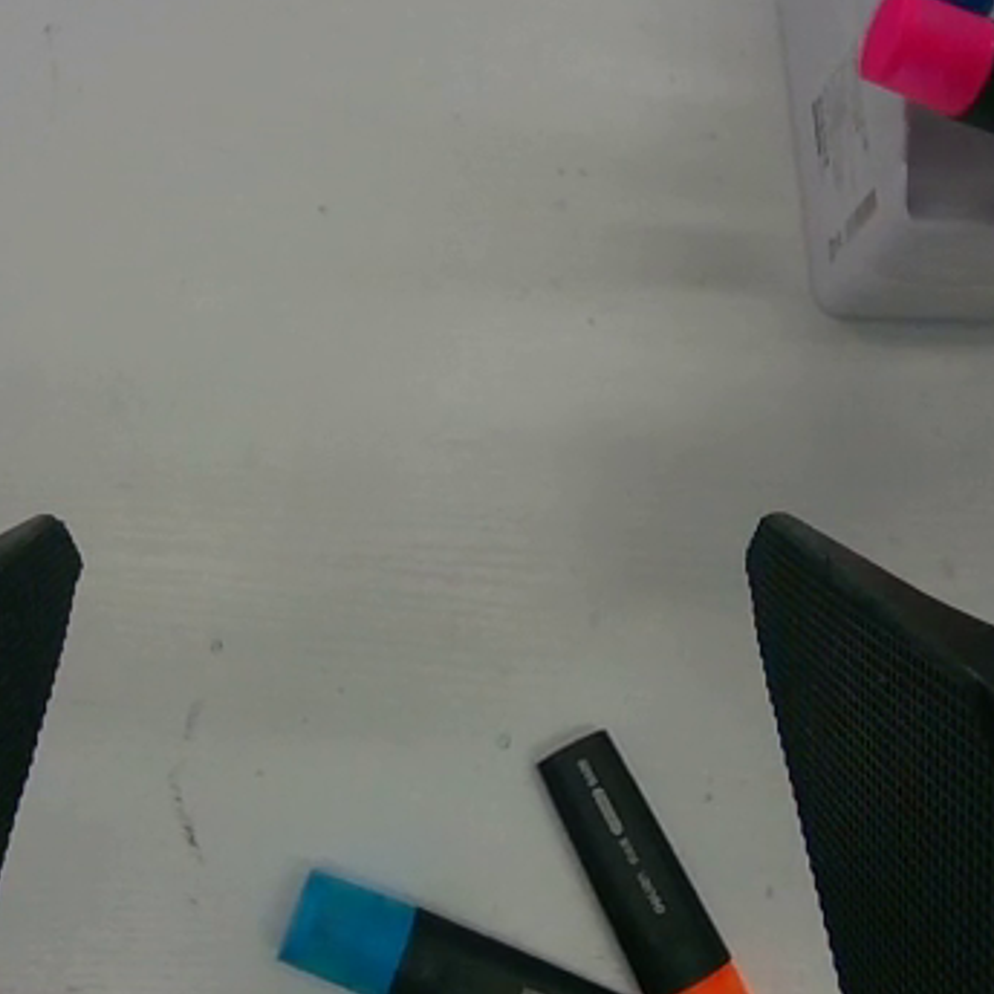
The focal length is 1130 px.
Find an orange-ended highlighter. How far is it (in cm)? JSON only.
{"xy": [683, 966], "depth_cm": 31.4}
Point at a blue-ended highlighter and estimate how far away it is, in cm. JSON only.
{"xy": [388, 952], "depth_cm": 30.9}
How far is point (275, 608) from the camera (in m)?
0.35
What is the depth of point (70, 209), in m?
0.39
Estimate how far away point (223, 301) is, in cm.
38.3
